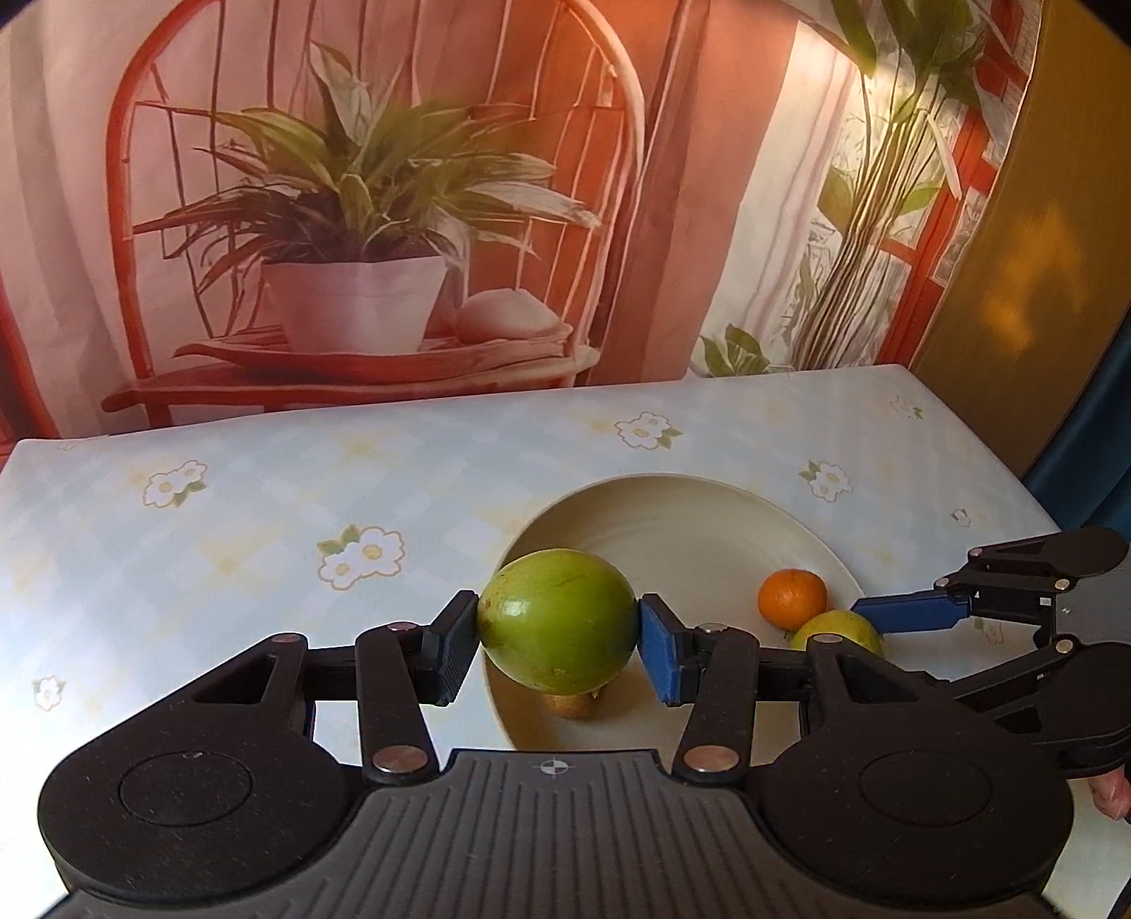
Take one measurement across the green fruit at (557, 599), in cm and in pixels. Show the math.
Actual size ~ 4.0 cm
Edges: (557, 548), (557, 694)
Size in the image = 694 - 548 = 146 px
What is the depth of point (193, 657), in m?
0.193
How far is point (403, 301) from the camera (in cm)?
37.9
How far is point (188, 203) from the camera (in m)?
0.268
